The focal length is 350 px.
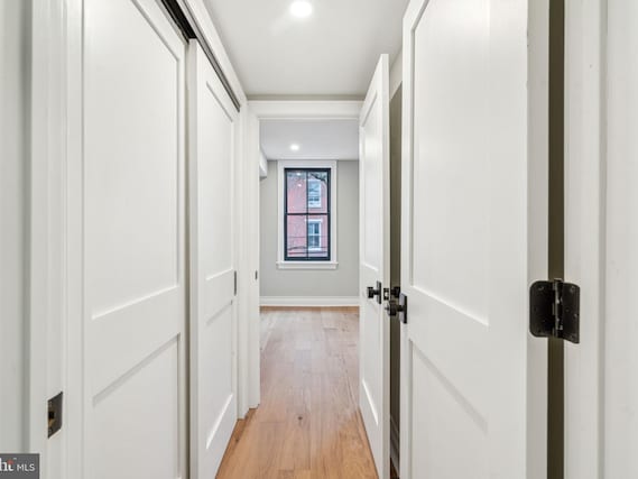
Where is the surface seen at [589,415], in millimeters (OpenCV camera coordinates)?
(402, 262, 513)

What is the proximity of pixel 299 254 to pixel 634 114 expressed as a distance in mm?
5662

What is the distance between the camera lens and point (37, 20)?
56cm

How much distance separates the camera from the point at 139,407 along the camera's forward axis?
1.05 metres

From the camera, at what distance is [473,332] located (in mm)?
749

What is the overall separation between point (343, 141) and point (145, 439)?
13.8 feet

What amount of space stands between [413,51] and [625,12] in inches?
32.4

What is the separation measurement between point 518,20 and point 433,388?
35.6 inches

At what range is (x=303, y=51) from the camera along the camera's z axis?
1879mm

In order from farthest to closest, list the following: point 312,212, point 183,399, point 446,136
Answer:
1. point 312,212
2. point 183,399
3. point 446,136

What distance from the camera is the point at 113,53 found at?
35.9 inches

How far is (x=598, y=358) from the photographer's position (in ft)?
1.64

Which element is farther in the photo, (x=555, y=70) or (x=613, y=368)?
(x=555, y=70)

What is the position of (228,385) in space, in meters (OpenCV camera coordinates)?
(-0.53, 0.85, 2.03)

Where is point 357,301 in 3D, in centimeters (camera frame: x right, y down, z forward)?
(66, 107, 601)

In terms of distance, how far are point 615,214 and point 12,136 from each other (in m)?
0.90

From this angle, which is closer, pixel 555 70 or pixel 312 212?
pixel 555 70

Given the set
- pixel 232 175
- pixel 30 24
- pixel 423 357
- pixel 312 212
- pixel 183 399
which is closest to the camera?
pixel 30 24

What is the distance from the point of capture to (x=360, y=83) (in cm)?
224

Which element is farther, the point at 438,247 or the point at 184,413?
the point at 184,413

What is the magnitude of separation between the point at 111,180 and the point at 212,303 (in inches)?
35.0

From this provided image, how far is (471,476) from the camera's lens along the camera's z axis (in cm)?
77

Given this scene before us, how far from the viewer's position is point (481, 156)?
2.41 ft
